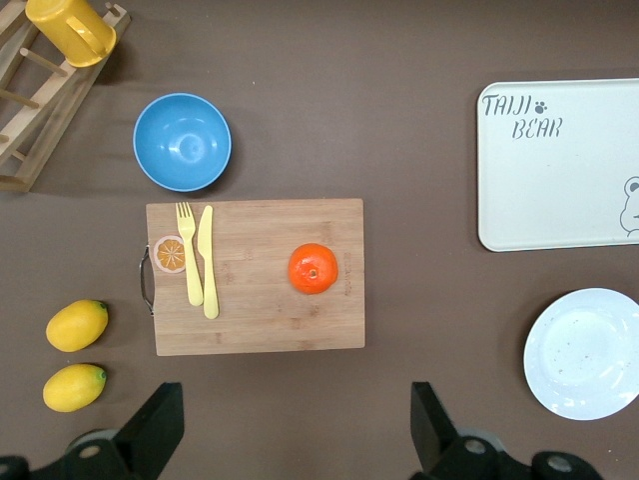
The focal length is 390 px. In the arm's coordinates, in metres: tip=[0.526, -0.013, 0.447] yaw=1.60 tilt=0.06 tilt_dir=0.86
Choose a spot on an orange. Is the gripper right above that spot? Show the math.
Orange: at (314, 270)
Going straight down, the gripper lands at: (303, 253)
Gap right in the picture ~ 0.014 m
Gap up in the picture ~ -0.023 m
Picture right, in the arm's axes = (cos(yaw), sin(yaw)) = (cos(1.60), sin(1.60)) = (-0.029, 1.000)
Picture up, in the arm's axes = (-sin(yaw), cos(yaw)) = (-1.000, -0.029)
Move = gap right * picture right + gap up * picture up = 0.014 * (-0.029, 1.000) + (-0.023) * (-1.000, -0.029) = (0.023, 0.015) m
Target = tip + move = (0.526, -0.013) + (0.023, 0.015) = (0.549, 0.002) m
Distance to move = sqrt(0.023**2 + 0.015**2) = 0.027 m
Lined up (within 0.02 m)? 0.027 >= 0.02, so no
